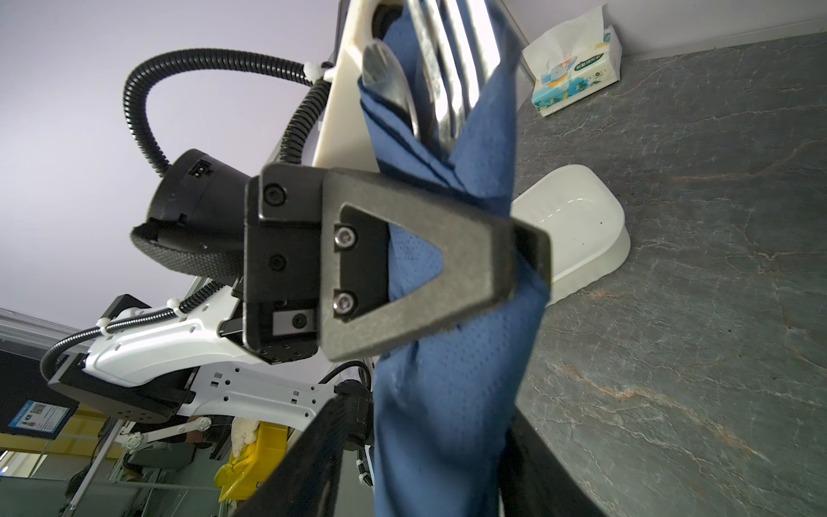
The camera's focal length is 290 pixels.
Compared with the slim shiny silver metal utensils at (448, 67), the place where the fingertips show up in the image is lower.
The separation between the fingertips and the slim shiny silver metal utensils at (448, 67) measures 9.6 centimetres.
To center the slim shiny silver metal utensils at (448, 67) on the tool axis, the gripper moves 0.9 centimetres right and 9.3 centimetres up.
